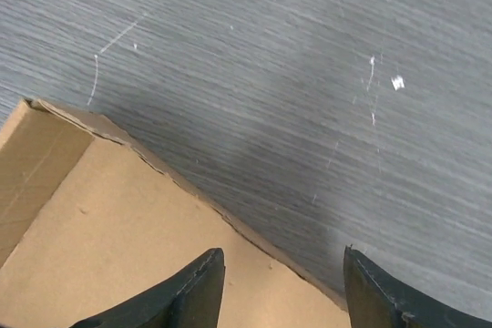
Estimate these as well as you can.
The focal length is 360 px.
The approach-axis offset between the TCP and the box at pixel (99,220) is 2.1 in.
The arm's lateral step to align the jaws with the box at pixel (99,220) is 4.4 in to the left.
